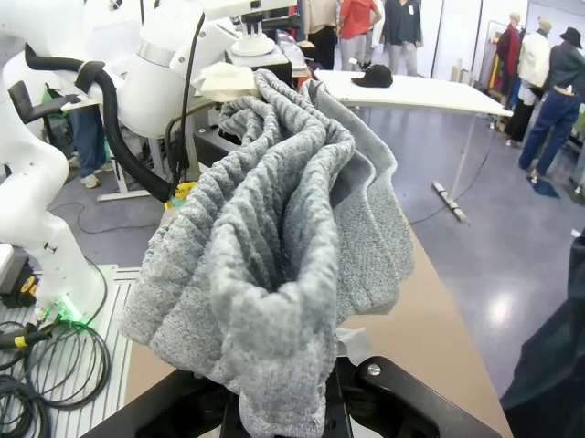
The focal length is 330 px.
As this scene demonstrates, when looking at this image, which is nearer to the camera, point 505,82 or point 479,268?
point 479,268

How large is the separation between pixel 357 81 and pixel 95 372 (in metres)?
1.772

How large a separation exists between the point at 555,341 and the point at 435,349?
208 mm

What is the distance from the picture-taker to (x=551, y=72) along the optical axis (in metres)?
2.133

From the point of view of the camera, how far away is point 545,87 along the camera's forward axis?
239.8 cm

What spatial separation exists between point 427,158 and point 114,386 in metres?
2.956

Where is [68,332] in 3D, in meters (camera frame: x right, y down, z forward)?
(-0.517, 0.242, 0.612)

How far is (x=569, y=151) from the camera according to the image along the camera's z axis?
3.250m

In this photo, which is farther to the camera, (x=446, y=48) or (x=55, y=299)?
(x=446, y=48)

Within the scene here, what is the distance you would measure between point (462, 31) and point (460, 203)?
3468 mm

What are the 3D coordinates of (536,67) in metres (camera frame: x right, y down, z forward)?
(2.449, -1.619, 2.402)

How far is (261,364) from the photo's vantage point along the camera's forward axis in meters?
0.070

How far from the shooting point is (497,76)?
11.060 ft

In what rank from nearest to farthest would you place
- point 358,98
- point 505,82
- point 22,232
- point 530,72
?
1. point 22,232
2. point 358,98
3. point 530,72
4. point 505,82

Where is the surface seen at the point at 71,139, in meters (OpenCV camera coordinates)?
(-2.229, -0.892, 2.739)

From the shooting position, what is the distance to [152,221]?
204.8cm

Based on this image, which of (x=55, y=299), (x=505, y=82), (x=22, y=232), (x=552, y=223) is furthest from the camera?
(x=505, y=82)

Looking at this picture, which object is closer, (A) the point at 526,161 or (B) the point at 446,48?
(A) the point at 526,161

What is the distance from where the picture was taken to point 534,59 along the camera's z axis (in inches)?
94.02

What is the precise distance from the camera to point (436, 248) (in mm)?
1919

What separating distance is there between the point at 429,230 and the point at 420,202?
31.8 centimetres

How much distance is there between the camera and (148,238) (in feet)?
6.303

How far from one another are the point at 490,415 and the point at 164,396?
0.523 metres
